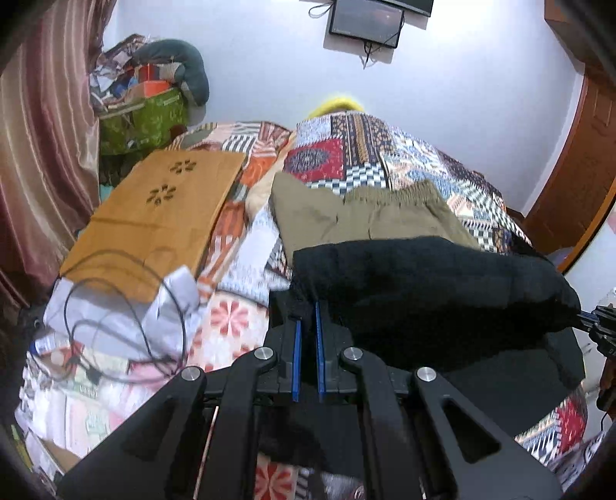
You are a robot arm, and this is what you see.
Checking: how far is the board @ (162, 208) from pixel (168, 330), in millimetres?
282 millimetres

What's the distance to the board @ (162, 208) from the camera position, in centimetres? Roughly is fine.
43 centimetres

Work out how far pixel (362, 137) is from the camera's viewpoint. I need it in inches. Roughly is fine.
23 inches

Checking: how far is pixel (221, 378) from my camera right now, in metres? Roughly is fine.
0.07 metres

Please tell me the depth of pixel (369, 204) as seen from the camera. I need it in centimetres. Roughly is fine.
38 centimetres

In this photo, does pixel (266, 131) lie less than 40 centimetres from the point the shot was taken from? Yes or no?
no

